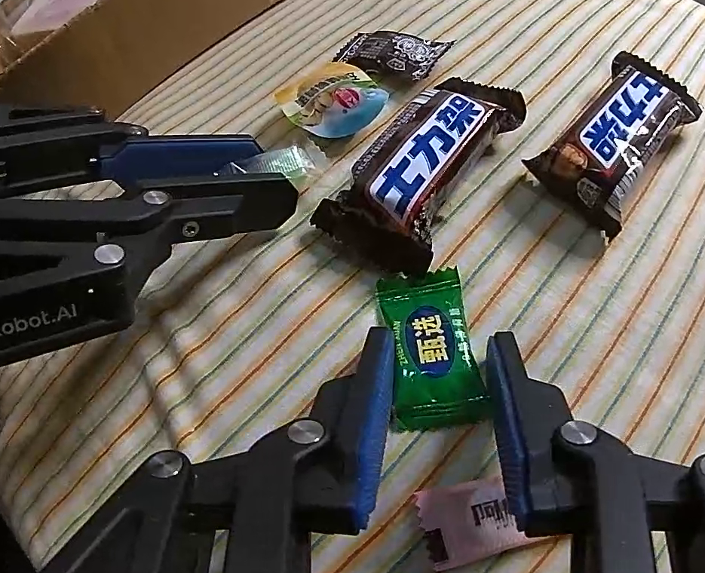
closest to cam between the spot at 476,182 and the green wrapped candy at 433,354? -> the green wrapped candy at 433,354
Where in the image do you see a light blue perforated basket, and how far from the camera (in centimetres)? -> no light blue perforated basket in view
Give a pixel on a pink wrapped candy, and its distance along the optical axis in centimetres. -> 478,524, 10.1 centimetres
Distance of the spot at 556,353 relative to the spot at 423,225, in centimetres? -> around 5.3 centimetres
